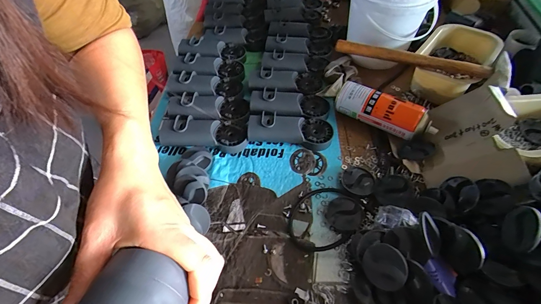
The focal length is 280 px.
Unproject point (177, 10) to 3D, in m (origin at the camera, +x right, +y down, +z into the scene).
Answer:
(-0.379, -0.577, 1.144)

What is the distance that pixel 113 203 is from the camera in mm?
206

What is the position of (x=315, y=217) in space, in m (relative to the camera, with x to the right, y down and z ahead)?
(0.074, 0.109, 0.464)

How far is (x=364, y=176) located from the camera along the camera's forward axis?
49.5 cm

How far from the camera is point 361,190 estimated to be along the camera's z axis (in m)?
0.476

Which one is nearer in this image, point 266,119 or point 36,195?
point 36,195

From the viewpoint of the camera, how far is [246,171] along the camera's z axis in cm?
51.9

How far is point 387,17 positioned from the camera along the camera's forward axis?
57.5 cm

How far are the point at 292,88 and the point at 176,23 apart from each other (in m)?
0.867

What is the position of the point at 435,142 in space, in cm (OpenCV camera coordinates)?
(29.5, -1.8, 50.2)

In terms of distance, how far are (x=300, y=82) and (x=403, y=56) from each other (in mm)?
211

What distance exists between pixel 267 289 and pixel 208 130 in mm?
292

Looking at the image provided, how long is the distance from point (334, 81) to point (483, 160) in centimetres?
32.4

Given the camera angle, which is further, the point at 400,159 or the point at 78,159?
the point at 400,159

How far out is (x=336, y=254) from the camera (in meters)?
0.428

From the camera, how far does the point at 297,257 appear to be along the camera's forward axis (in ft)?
1.399

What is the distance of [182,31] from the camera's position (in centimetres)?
122.5

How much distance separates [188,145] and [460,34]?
65.7 cm

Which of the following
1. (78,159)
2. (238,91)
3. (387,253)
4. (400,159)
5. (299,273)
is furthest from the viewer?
(238,91)

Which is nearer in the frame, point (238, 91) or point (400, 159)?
point (400, 159)

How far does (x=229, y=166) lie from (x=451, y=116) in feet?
1.374

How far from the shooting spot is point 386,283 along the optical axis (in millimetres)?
358

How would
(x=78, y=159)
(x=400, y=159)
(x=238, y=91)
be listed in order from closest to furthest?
(x=78, y=159), (x=400, y=159), (x=238, y=91)
